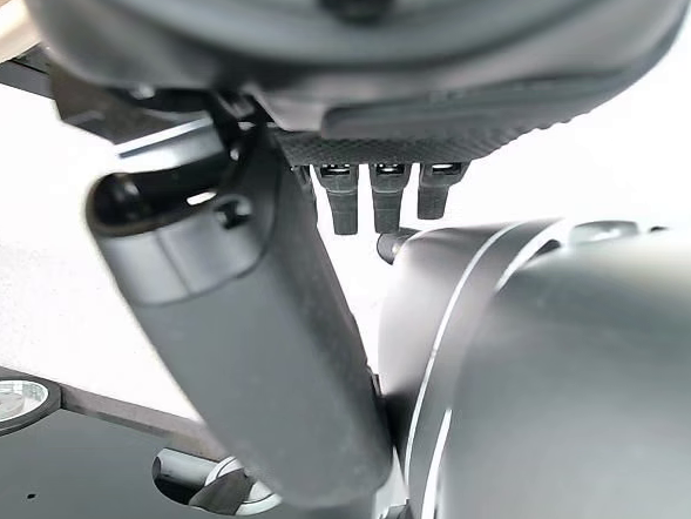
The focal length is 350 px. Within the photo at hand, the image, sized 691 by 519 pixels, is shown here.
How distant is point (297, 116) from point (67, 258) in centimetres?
75.9

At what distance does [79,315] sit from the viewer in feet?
2.133

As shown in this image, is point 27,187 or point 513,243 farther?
point 27,187

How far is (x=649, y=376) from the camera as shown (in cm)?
5.3

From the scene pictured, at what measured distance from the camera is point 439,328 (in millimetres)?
91

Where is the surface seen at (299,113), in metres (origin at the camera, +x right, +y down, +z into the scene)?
(-0.008, -0.025, 0.061)

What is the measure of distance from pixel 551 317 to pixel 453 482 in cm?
4.1

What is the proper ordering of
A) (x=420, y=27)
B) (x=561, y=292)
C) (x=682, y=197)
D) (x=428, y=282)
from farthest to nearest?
(x=682, y=197), (x=428, y=282), (x=561, y=292), (x=420, y=27)

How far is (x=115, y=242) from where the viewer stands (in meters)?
0.052

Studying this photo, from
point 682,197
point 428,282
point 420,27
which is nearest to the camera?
point 420,27

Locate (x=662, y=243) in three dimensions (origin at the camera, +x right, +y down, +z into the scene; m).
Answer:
(0.059, -0.003, 0.066)

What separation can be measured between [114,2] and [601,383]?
87 mm

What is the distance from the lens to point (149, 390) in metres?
0.642

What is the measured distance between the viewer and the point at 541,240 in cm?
8.1

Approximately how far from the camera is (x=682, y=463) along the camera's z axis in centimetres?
4.5

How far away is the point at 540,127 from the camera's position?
0.068 metres

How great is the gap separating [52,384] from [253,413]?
2.742 ft

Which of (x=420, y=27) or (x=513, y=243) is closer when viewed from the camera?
(x=420, y=27)

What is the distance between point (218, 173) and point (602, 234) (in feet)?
0.265

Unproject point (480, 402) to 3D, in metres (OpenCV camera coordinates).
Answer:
(0.028, 0.030, 0.073)

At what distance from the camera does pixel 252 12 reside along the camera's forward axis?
0.149ft

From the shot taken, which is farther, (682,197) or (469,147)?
(682,197)
